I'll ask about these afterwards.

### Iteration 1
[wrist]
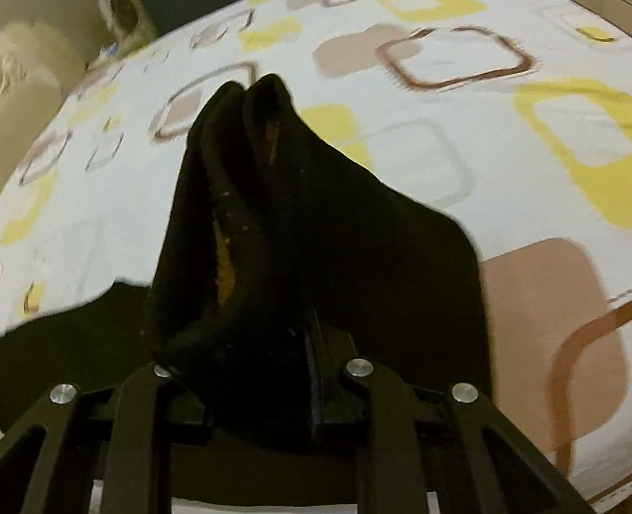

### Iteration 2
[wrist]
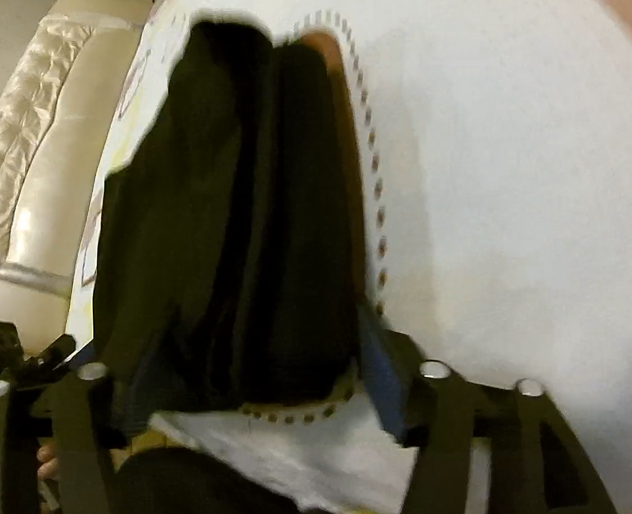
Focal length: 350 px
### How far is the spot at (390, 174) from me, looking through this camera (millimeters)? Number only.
140

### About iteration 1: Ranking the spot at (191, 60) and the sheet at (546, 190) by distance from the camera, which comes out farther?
spot at (191, 60)

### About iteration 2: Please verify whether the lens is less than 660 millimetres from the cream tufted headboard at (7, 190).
no

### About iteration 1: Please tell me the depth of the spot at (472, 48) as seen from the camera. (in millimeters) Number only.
462

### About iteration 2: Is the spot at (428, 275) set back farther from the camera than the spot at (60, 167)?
no

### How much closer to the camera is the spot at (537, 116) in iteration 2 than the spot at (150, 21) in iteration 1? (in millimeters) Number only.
2123

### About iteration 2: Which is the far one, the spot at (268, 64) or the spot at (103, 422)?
spot at (268, 64)

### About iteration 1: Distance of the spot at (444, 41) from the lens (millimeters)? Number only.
498

